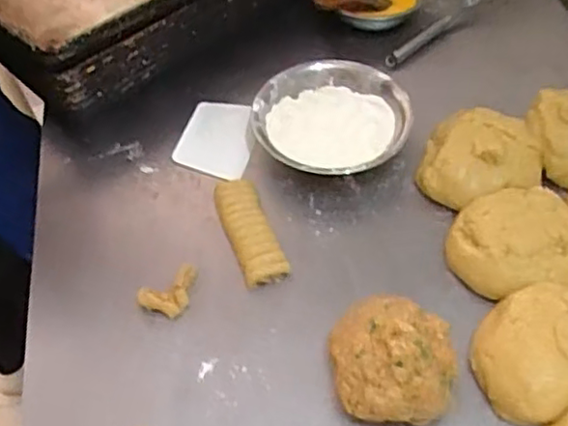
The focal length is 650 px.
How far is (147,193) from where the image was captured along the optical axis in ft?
2.60

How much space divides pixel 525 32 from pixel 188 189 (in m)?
0.56

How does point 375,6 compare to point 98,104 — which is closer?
point 98,104

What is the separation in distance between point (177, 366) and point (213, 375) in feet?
0.12

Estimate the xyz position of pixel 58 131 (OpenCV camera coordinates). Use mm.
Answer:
(-286, -103, 827)

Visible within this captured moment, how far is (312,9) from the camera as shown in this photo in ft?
3.05

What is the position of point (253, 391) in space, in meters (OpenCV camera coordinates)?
(-0.029, 0.174, 0.633)

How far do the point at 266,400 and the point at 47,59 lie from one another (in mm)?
466

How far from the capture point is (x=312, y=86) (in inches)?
33.32

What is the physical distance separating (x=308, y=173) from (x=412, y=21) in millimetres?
310

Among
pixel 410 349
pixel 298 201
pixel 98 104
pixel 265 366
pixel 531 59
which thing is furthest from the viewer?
pixel 531 59

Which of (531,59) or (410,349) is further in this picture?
(531,59)

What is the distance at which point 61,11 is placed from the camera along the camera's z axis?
861 millimetres

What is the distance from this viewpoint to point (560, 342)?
1.920 ft

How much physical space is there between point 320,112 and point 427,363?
0.37 m

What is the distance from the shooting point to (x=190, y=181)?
789 mm

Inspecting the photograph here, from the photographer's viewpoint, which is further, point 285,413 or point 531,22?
point 531,22

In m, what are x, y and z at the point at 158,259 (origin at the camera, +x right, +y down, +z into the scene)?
(-0.143, 0.053, 0.743)

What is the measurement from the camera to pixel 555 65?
37.83 inches

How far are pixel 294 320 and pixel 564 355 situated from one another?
26.0 cm

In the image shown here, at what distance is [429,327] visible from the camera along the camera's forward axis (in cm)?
58.5

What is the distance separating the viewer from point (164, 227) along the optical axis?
0.76m

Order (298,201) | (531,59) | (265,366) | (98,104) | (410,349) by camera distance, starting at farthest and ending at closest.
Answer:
(531,59)
(98,104)
(298,201)
(265,366)
(410,349)
